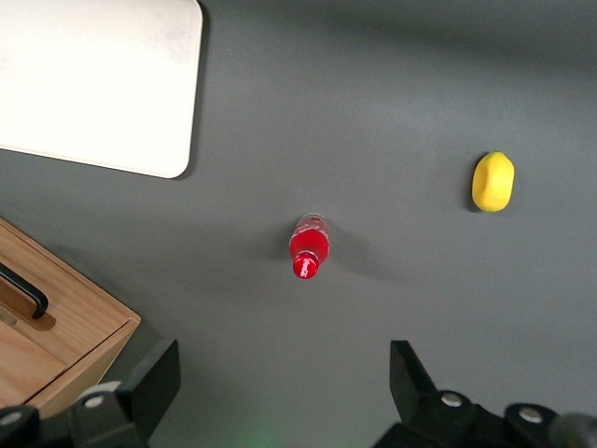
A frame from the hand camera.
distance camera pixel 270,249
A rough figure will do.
59 cm.
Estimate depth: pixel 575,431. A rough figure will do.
9 cm.
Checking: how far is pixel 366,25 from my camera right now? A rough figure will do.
51 cm.
